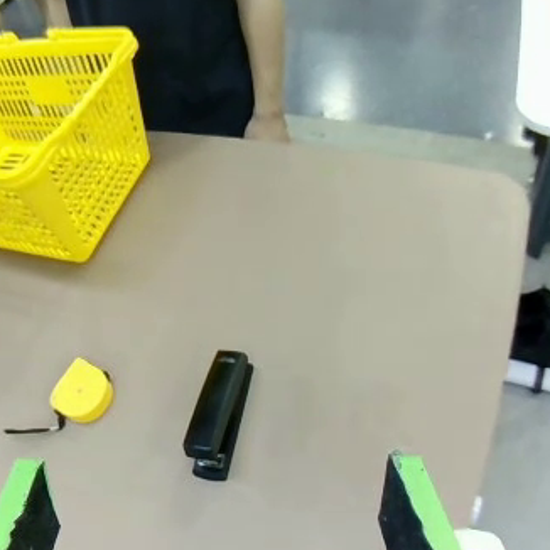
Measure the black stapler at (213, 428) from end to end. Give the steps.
Physical size ≈ 12.0 cm
Opposite edges: (201, 478), (232, 352)
Size in the image = sqrt((232 - 201)^2 + (478 - 352)^2) = 130 px
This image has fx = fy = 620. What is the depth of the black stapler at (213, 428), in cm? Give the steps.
Distance = focal length * physical size / size in the image = 620 * 12.0 / 130 = 57.2 cm
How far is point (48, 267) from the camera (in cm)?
75.3
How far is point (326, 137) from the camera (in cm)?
211.0
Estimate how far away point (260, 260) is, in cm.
67.3
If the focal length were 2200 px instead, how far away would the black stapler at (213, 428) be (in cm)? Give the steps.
Distance = focal length * physical size / size in the image = 2200 * 12.0 / 130 = 203.1 cm
